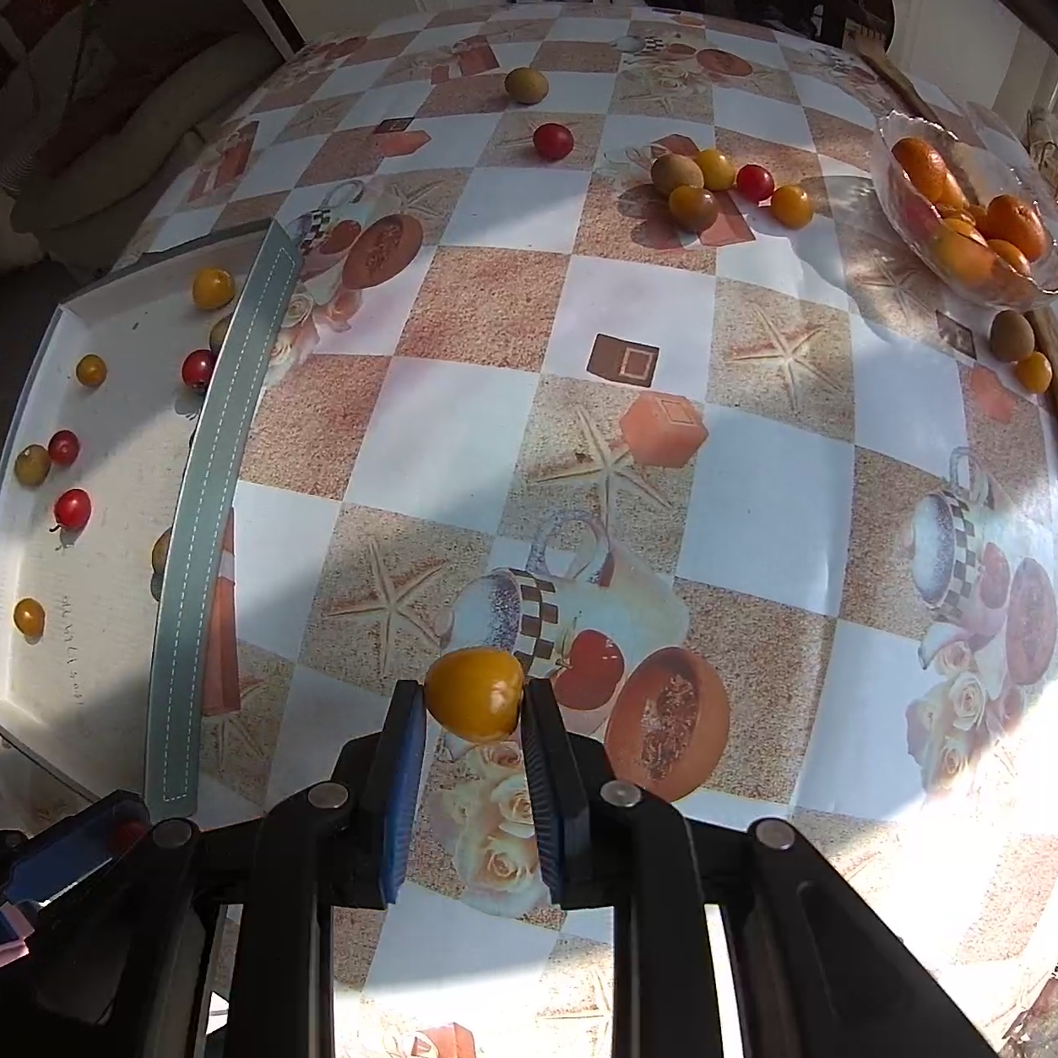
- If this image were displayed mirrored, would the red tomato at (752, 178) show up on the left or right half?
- Left
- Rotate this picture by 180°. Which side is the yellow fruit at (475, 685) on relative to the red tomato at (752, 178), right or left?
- Right
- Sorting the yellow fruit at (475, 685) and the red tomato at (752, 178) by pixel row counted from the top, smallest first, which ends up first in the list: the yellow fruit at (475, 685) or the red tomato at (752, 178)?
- The red tomato
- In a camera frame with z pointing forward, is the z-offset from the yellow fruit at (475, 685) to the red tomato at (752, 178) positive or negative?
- Positive
